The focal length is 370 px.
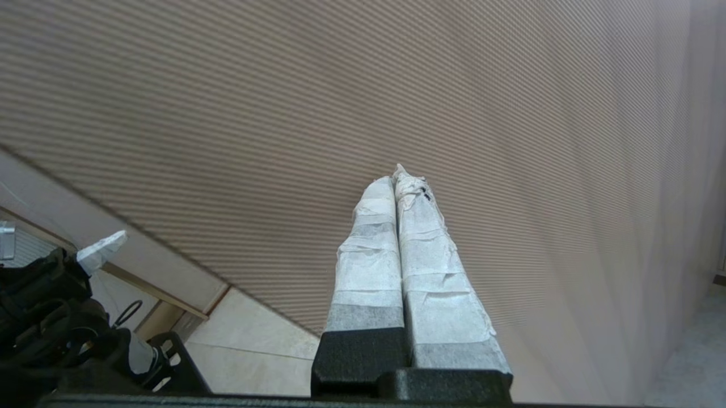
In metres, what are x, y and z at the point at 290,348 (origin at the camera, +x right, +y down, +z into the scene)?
(-0.227, 0.432, 1.094)

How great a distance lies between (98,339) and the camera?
47.0cm

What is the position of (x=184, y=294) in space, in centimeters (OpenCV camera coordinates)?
(-64.7, 31.8, 129.2)

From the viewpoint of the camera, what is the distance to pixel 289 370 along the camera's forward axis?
102.7 cm

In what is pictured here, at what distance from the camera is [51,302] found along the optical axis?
43.3 cm

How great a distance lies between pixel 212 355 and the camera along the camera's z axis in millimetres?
1208

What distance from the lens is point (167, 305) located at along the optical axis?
1.274 m

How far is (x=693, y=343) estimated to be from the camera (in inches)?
24.39

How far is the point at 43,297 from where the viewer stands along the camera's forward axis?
1.409 feet

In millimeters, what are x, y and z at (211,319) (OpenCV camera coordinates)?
(-590, 436, 1386)

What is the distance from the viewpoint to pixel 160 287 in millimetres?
1234

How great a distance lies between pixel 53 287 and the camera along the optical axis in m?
0.432
